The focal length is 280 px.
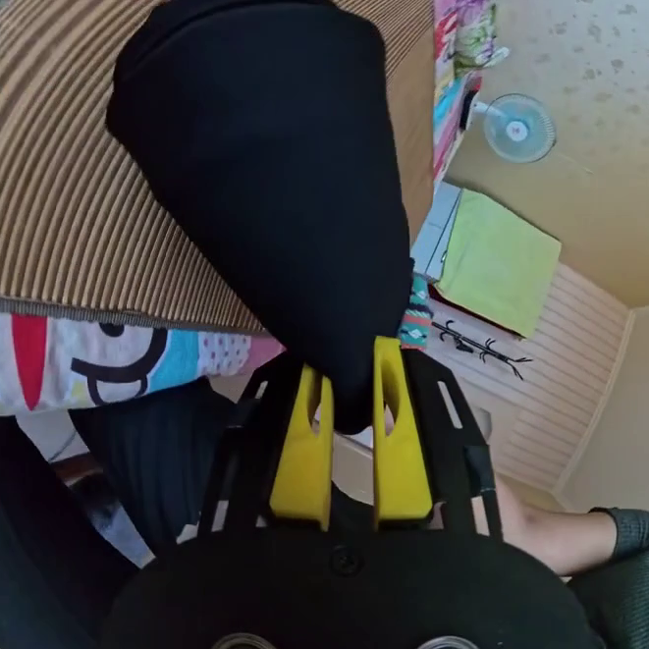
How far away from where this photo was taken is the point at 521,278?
1.888 meters

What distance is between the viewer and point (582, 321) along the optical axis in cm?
197.1

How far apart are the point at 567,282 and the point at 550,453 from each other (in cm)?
176.2

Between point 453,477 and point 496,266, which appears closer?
point 453,477

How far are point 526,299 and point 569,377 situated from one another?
1.037 metres

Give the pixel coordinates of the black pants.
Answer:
(276, 159)

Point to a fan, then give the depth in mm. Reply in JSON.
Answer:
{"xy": [518, 128], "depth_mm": 883}

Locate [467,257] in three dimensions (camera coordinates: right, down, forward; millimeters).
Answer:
(1108, -541, 1965)

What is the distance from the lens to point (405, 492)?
0.062 m

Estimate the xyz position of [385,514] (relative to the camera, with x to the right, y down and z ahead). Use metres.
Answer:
(0.014, 0.047, 0.057)

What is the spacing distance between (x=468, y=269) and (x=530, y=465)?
213.9 cm

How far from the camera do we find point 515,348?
214.0 cm

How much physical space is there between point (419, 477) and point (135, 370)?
0.239 metres

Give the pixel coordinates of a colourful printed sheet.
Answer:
[30, 355]

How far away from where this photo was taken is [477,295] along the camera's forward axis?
200.1cm

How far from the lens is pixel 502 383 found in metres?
2.199

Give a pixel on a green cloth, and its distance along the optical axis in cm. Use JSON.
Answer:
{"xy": [497, 257], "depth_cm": 191.6}

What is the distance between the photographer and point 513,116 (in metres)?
0.865

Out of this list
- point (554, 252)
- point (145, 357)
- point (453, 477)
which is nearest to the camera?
point (453, 477)

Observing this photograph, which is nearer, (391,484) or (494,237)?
(391,484)

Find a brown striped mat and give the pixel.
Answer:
(30, 159)

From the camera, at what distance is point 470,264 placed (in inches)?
77.52
